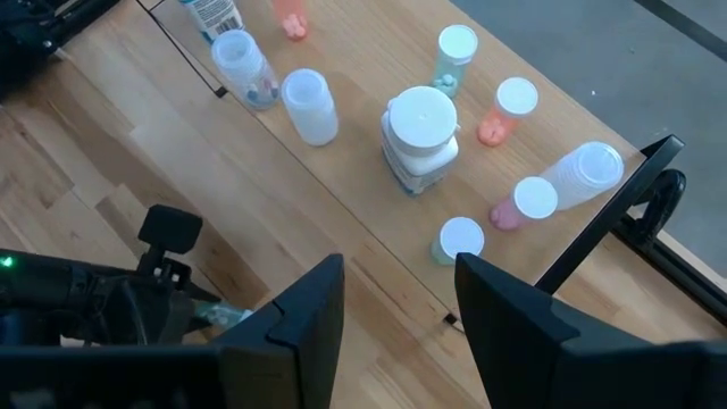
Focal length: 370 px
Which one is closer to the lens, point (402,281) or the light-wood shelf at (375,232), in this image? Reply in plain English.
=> Between point (402,281) and the light-wood shelf at (375,232), the one that comes first in depth is the light-wood shelf at (375,232).
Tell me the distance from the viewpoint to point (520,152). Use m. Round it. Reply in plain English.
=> Judging by eye, point (520,152) is 0.29 meters from the camera.
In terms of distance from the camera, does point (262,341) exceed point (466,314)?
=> Nope.
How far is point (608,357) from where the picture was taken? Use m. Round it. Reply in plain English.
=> The estimated depth of point (608,357) from the camera is 0.05 meters.
